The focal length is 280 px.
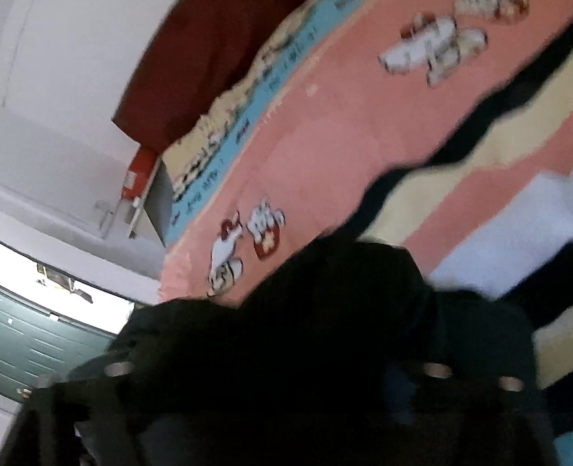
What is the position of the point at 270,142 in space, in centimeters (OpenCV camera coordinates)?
(-3.6, -20.9, 62.3)

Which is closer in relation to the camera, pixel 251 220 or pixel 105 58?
pixel 251 220

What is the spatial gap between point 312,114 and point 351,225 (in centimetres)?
30.2

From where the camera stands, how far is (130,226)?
130.3 cm

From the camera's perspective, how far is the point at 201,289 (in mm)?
600

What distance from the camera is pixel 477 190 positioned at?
0.589 ft

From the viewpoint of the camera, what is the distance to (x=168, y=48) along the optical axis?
3.472 ft

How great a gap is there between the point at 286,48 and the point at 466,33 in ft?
2.498

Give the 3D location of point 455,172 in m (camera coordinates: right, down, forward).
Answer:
(0.143, -0.052, 0.202)

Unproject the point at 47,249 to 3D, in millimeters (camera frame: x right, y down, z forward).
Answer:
(-1222, 77, 1050)

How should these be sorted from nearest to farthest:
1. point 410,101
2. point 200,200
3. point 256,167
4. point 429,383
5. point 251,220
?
point 429,383 → point 410,101 → point 251,220 → point 256,167 → point 200,200

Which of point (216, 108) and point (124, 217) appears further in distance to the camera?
point (124, 217)

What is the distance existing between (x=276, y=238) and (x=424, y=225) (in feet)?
0.859

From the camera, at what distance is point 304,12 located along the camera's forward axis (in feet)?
2.698

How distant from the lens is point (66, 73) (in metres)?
1.049

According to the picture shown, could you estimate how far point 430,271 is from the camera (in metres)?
0.202

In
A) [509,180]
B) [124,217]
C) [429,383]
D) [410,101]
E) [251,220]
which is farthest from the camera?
[124,217]

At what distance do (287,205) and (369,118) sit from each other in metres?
0.190

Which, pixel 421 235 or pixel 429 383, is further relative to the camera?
pixel 421 235

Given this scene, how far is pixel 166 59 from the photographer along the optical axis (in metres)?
1.097

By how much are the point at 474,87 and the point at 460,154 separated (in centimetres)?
9.6

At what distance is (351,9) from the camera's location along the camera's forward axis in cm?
59.7

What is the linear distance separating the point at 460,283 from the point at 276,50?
1.088 m
